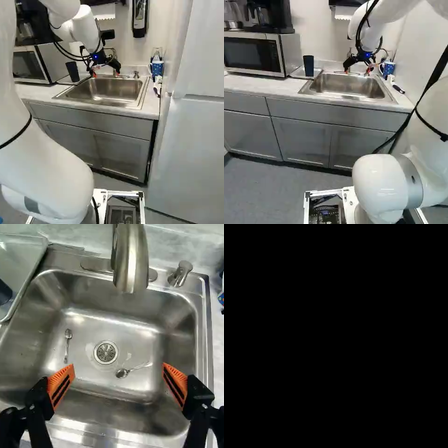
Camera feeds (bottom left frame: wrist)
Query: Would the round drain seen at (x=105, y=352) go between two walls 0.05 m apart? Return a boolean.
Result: false
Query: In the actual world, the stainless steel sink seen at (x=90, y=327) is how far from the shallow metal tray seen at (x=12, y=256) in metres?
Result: about 0.369 m
